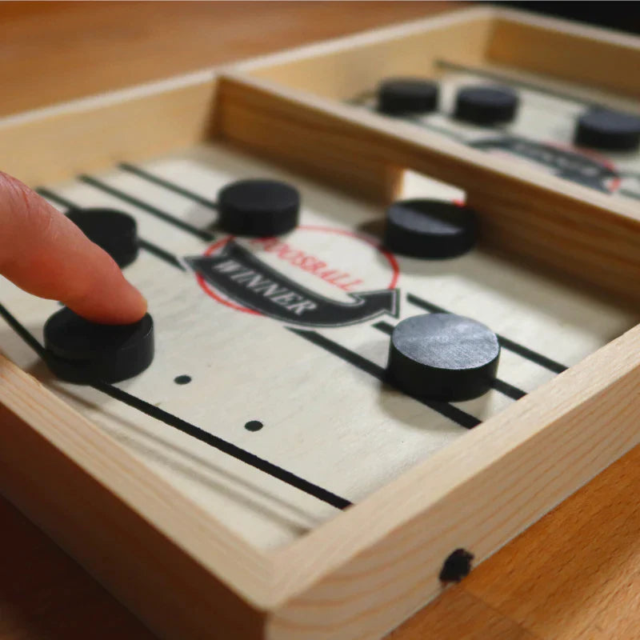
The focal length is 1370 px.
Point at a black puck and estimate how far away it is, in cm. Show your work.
Location: (442, 357)
Endpoints: (389, 354), (498, 360)
Span in pixels = sqrt((498 - 389)^2 + (360 - 354)^2) = 109 px
Physical span: about 2.8 cm
Distance = focal length * physical span / span in pixels = 1370 * 2.8 / 109 = 35.2 cm
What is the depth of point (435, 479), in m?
0.30
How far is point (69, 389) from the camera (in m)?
0.35
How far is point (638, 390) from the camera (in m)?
0.34
